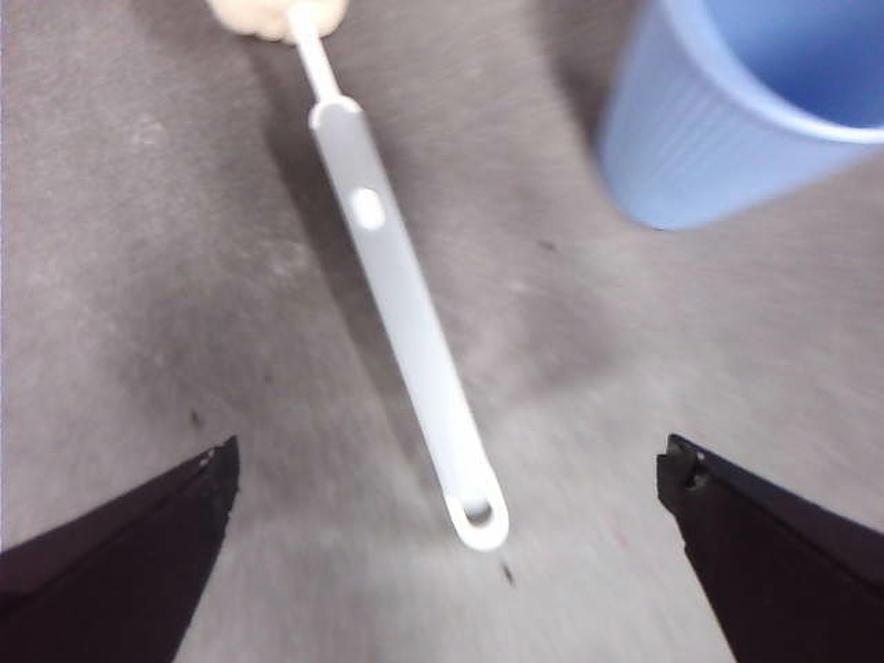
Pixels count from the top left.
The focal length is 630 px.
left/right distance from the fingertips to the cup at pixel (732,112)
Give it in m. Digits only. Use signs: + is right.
0.068

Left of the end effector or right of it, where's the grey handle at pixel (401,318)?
left

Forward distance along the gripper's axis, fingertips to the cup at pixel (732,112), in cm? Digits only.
4.6

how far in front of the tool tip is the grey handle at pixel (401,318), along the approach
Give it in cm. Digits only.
9.3

